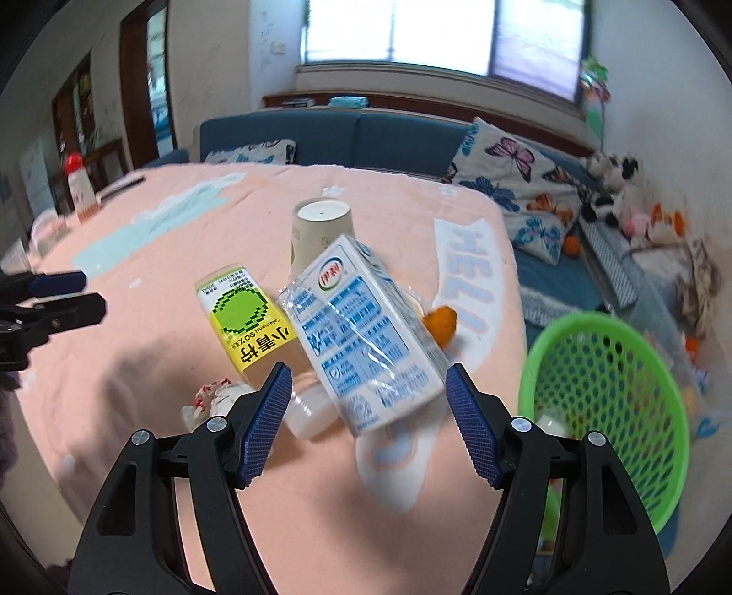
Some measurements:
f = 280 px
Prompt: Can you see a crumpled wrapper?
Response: yes

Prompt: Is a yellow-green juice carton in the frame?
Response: yes

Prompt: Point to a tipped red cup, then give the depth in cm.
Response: I can't spot any tipped red cup.

